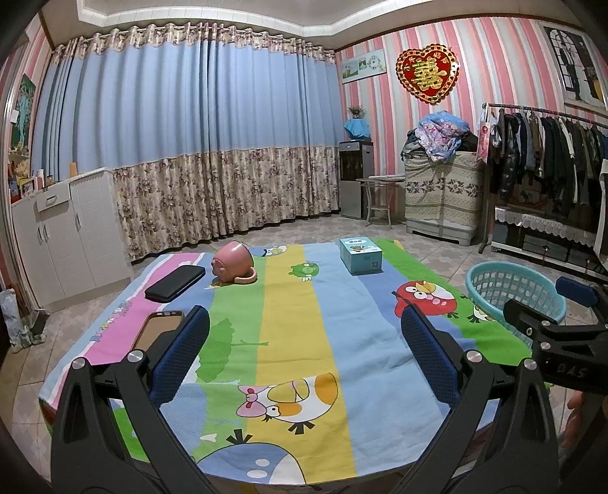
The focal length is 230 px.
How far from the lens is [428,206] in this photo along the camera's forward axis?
207.3cm

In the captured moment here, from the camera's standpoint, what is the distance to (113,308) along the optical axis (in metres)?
0.36

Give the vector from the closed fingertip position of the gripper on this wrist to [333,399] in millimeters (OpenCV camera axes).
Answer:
(31, 124, 67)

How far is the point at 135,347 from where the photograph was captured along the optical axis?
26.7cm

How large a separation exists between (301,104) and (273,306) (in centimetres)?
302.1

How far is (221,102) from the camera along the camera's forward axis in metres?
2.14

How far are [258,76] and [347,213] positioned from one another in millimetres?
2176

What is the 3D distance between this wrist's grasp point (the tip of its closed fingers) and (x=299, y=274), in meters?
0.38

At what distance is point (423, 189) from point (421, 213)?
0.25m

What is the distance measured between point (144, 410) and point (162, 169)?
247.6 cm

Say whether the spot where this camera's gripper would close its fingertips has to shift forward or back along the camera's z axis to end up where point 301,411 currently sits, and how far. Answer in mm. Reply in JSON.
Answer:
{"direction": "forward", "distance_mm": 54}

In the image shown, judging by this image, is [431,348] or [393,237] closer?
[431,348]

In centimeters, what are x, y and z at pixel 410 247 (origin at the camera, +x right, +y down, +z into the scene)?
(94.9, 5.1, 194.5)

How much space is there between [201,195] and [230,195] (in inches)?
13.49

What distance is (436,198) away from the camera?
1.98 m

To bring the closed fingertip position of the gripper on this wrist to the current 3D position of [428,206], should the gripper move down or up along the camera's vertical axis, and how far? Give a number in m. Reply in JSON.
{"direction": "up", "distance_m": 0.386}

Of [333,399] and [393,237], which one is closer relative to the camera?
[333,399]

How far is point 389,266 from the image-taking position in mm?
509

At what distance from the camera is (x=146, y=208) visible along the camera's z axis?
1.95 m

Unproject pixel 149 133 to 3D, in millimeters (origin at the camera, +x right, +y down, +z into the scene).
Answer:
(-1524, -1072, 1765)

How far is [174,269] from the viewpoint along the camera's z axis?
549mm

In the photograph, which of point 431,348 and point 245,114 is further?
point 245,114

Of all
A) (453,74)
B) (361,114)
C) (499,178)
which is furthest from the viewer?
(361,114)

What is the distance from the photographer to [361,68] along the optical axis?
8.559 ft

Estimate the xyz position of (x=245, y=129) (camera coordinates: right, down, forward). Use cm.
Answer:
(-66.6, -128.0, 241.3)

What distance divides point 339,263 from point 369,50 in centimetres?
339.8

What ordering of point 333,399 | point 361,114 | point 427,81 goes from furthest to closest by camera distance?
point 361,114, point 427,81, point 333,399
